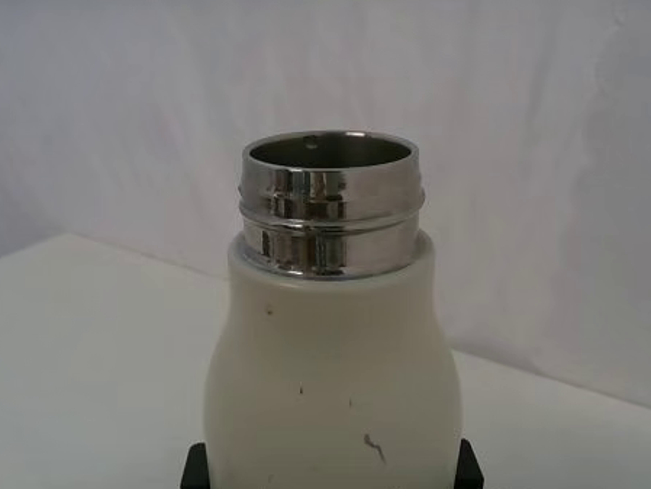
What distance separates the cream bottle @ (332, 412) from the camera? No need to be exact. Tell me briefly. The camera is separated from the cream bottle @ (332, 412) by 12 centimeters.
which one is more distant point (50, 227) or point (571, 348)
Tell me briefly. Looking at point (50, 227) and point (571, 348), the one further back is point (50, 227).
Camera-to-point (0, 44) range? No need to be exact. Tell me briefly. From the viewpoint of this photo, point (0, 44) is 64 centimeters away.
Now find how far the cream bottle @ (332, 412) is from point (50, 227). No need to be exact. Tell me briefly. The distance separating point (50, 227) and the cream bottle @ (332, 412) is roughly 71 centimeters.
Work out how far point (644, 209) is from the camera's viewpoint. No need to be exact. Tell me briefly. In camera coordinates, point (644, 209) has a depth of 35 centimeters.
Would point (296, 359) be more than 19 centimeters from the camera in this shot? No
